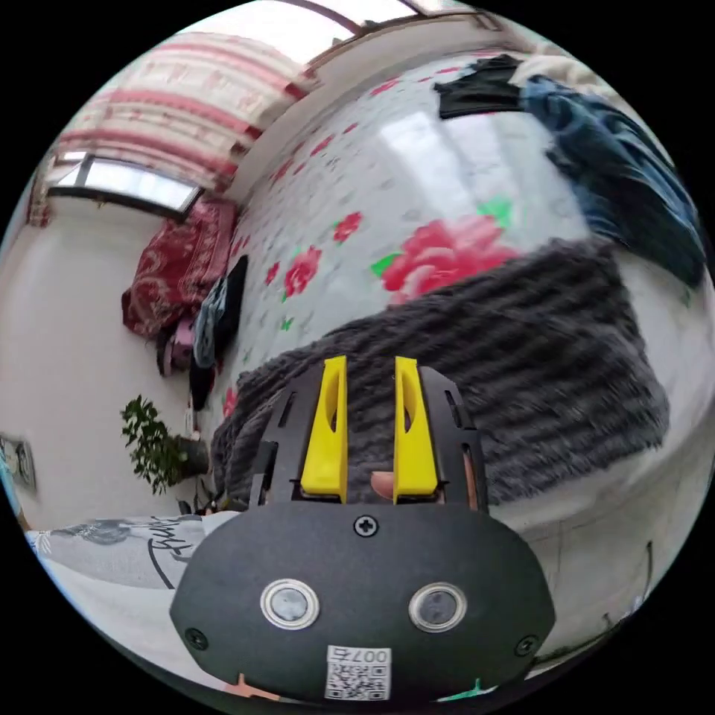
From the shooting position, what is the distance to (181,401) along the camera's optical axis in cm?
105.0

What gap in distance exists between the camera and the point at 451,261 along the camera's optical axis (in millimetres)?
231

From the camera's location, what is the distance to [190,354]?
3.158ft

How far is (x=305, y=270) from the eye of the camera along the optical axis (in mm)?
444

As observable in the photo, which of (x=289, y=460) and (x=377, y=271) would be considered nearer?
(x=289, y=460)

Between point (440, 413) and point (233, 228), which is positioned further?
point (233, 228)

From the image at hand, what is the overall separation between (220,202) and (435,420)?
1899 mm

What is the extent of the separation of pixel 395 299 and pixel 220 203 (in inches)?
68.25

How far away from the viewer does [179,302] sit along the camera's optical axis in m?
0.814

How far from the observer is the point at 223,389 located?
0.710 m

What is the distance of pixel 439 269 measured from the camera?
241mm

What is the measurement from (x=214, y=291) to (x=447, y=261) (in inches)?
29.12

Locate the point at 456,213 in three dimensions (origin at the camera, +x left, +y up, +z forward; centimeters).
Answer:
(-13.7, 21.3, 23.0)

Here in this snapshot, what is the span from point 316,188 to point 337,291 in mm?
452

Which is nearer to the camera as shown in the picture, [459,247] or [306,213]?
[459,247]

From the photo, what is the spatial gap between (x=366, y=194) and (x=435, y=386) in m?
0.455

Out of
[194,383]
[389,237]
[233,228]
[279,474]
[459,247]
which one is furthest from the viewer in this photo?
[233,228]

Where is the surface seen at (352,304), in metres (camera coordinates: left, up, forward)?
(0.012, 0.097, 0.330)

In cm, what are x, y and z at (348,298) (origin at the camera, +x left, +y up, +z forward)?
(1.8, 11.1, 33.8)

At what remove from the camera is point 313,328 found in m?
0.387

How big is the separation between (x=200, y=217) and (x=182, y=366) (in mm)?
1017

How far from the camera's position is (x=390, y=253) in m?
0.295

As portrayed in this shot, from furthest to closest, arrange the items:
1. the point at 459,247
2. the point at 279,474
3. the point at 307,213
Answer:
the point at 307,213
the point at 459,247
the point at 279,474
